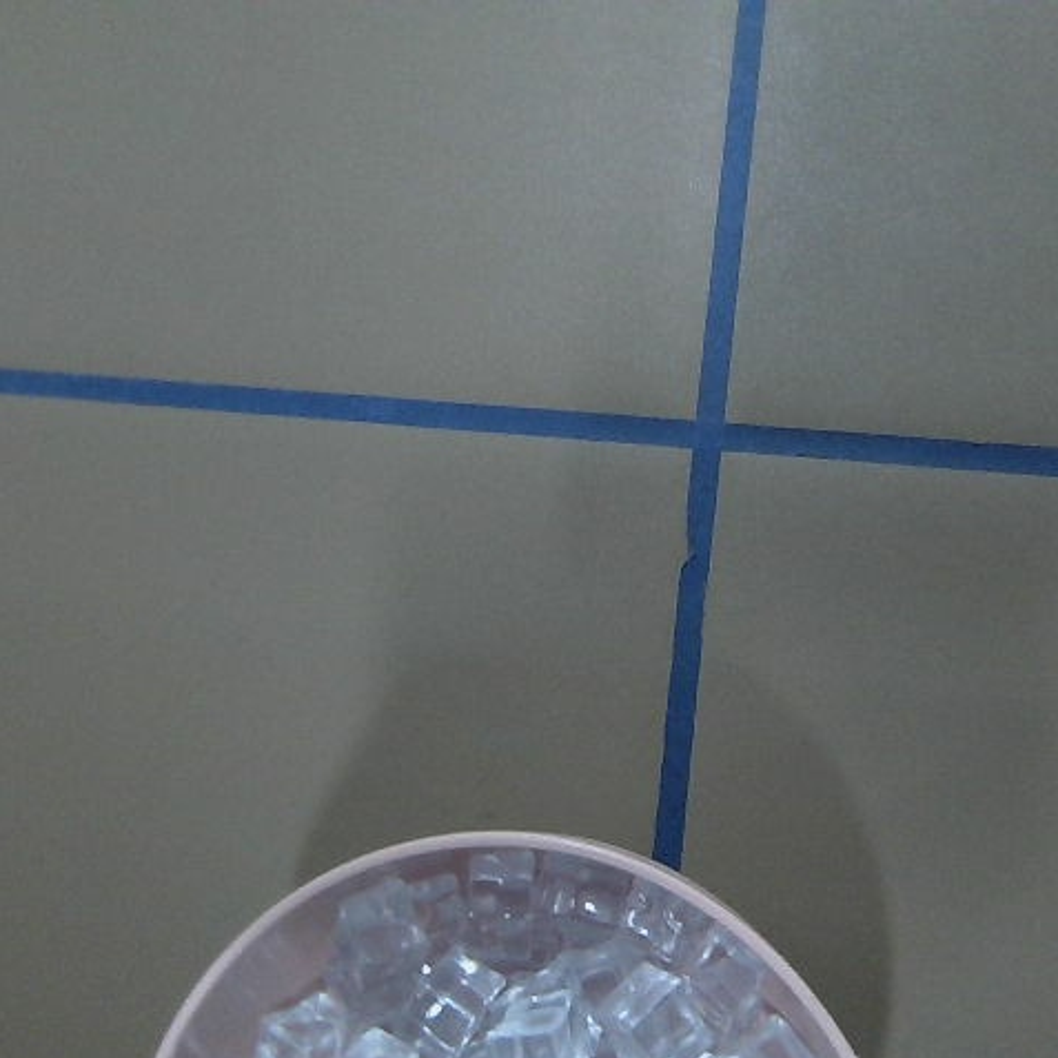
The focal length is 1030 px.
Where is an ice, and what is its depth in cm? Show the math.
Location: (304, 1032)
Opposite edges: (260, 1028), (344, 1028)
Size in pixels = 344 - 260 = 84 px
True size: about 2.4 cm
Distance = focal length * true size / size in pixels = 1030 * 2.4 / 84 = 29.4 cm
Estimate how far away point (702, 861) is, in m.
0.35
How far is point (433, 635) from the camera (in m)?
0.37
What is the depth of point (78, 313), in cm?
39.6
